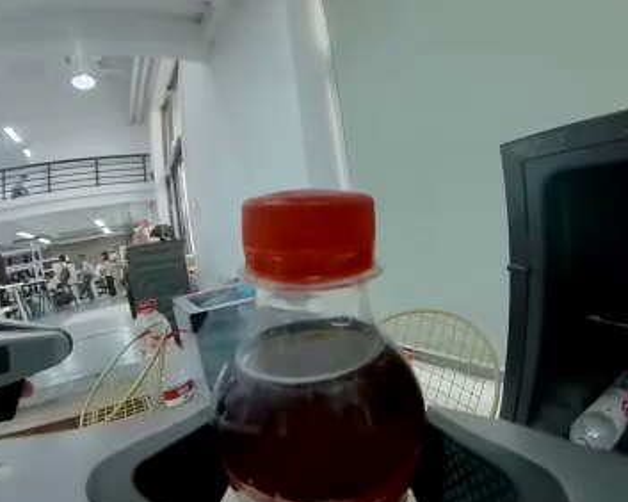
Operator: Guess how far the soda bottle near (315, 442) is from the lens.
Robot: Close to 7 centimetres.
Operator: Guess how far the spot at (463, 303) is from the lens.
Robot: Close to 85 centimetres.
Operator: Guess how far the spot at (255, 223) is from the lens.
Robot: Close to 8 centimetres.
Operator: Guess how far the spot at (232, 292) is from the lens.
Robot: Close to 133 centimetres.
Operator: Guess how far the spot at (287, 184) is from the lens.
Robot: Close to 128 centimetres.
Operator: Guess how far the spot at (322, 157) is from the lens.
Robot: Close to 120 centimetres.
